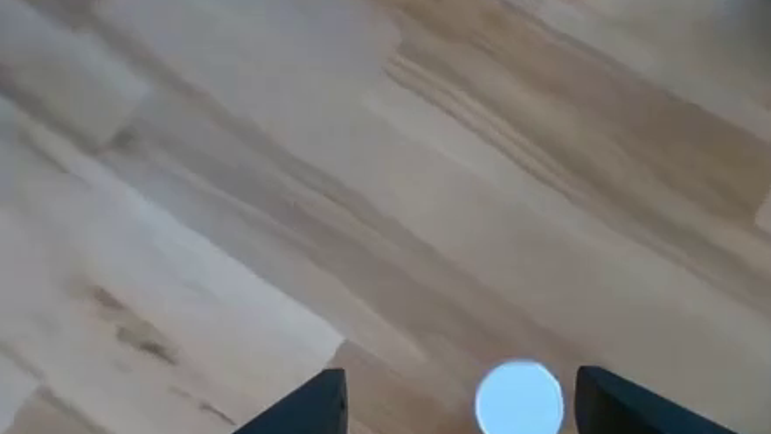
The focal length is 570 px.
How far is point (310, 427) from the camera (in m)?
0.079
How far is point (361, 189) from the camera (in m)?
0.250
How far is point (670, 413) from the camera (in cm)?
8.4
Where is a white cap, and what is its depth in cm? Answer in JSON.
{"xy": [520, 403], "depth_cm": 16.6}
